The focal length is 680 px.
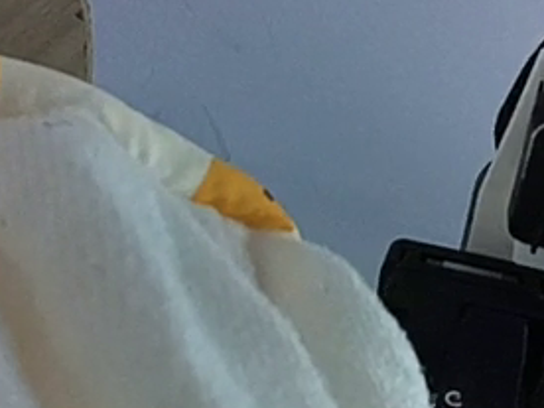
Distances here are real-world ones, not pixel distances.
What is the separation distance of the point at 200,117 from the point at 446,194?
9.21 inches

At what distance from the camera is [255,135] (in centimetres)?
55.3

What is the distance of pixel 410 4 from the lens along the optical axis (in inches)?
20.58

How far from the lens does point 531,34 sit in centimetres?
54.6

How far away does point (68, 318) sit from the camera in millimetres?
87

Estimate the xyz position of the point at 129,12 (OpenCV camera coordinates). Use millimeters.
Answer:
(-110, -146, 494)

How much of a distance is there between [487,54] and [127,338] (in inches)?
20.75

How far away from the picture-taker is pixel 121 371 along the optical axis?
85 millimetres

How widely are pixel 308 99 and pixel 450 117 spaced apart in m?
0.13

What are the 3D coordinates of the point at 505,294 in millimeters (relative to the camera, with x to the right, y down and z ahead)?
(66, 25, 182)

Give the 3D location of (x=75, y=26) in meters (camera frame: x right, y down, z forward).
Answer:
(-0.082, -0.074, 0.266)

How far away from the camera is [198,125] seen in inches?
21.30

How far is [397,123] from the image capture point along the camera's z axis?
1.857 ft

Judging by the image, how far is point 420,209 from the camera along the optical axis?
1.989ft

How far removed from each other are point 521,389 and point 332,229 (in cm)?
44.0

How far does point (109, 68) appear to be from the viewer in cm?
50.8

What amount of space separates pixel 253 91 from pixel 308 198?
0.11 metres

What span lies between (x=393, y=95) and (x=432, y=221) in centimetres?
13.1
